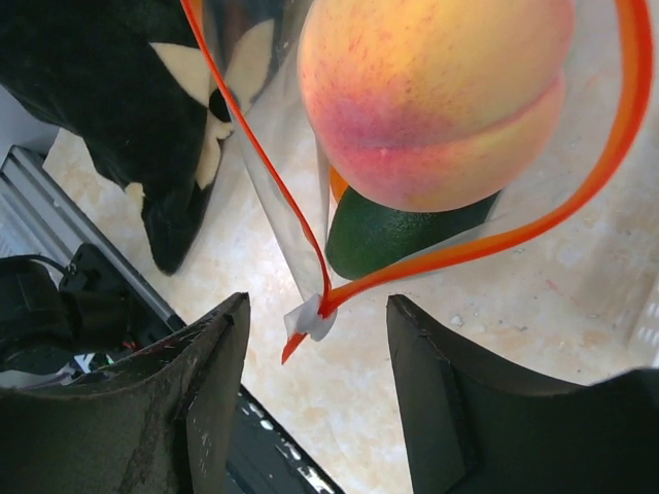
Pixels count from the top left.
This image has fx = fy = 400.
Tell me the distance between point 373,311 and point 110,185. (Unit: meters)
around 0.337 meters

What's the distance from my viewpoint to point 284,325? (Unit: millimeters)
around 350 millimeters

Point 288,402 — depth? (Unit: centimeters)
around 34.3 centimeters

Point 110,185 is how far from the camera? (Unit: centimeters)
around 45.5 centimeters

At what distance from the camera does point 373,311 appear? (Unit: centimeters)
around 31.9 centimeters

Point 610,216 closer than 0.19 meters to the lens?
no

